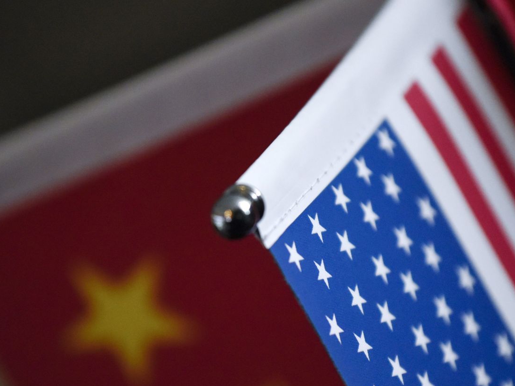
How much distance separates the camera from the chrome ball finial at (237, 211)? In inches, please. It's about 10.1 inches away.
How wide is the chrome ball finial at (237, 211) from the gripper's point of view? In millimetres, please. I'd say 12 millimetres.
